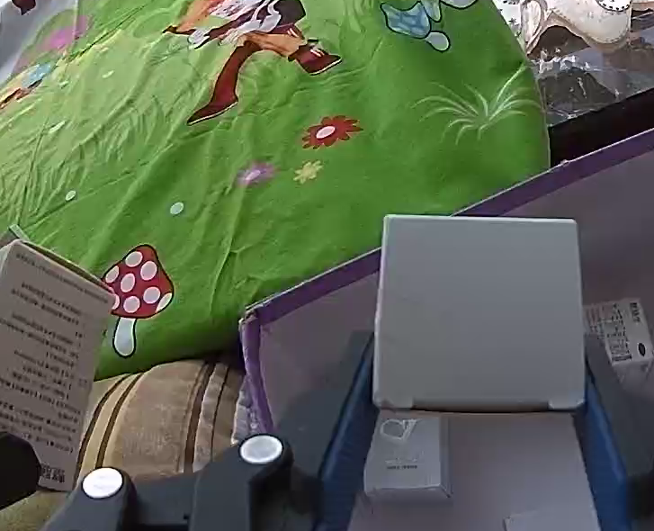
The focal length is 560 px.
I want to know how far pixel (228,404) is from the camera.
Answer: 26 centimeters
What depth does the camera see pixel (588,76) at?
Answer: 95 centimeters
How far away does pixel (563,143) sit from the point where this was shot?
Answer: 95 centimeters
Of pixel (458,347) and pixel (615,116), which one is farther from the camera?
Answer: pixel (615,116)
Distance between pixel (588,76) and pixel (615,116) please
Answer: 10 centimeters
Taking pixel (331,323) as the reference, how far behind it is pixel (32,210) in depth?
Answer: 12 centimeters
